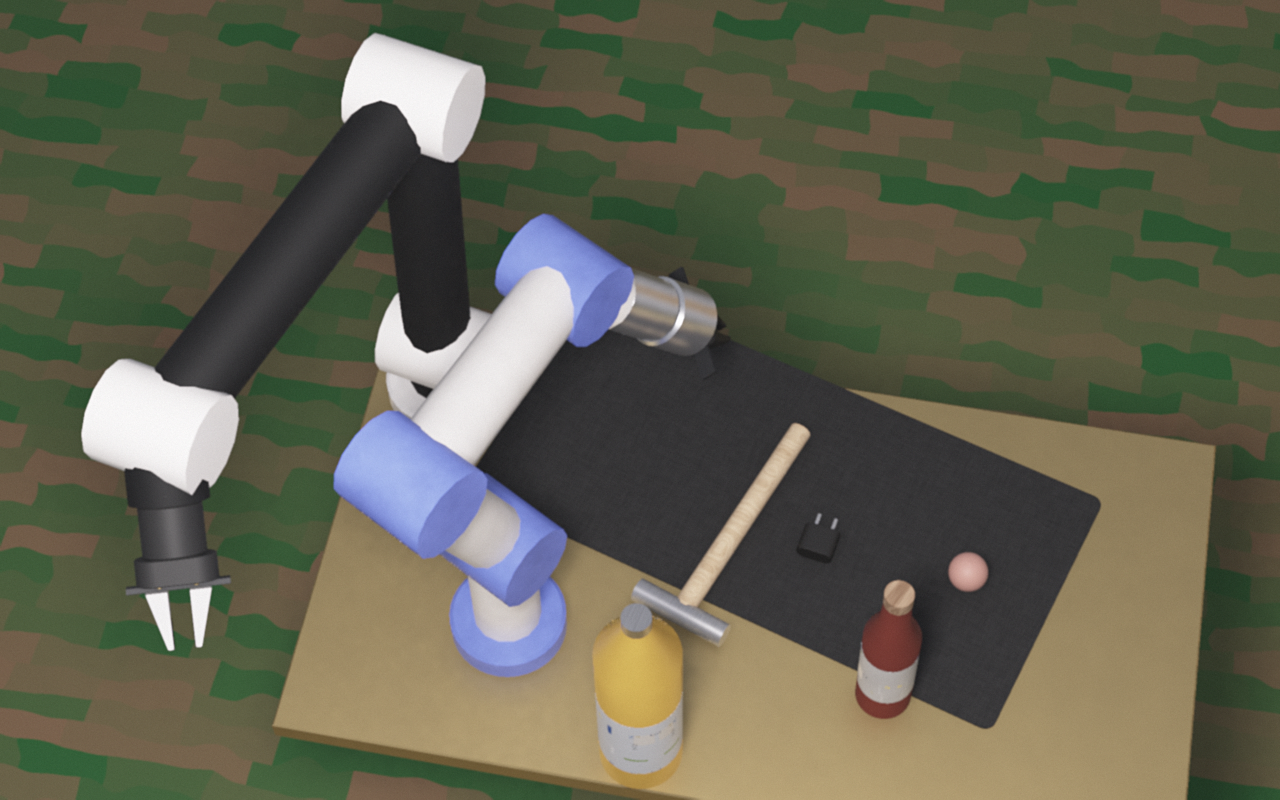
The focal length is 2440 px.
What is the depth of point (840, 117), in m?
4.009
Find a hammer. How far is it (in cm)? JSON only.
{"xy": [722, 549], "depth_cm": 267.1}
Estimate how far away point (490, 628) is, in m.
2.589
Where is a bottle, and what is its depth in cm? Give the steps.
Pixel: (639, 698)
Edges: (595, 696), (682, 696)
Span in the image = 682 - 595 = 87 px
Real span ~ 8.6 cm
Distance = focal length * real span / span in the image = 2440 * 8.6 / 87 = 241.2 cm
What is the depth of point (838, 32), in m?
4.105
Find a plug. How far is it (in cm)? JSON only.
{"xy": [818, 541], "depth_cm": 268.0}
